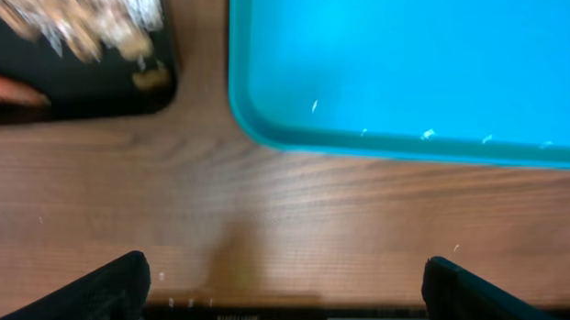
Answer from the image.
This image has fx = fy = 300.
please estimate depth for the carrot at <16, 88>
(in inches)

About 8.4 inches

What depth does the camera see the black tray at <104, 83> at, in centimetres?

About 22.6 centimetres

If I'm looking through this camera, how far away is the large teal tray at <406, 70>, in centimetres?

About 23.7 centimetres

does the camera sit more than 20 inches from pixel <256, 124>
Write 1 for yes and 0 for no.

0

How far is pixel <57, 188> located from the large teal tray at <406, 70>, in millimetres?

About 315 millimetres

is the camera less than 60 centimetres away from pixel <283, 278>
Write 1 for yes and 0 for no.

1

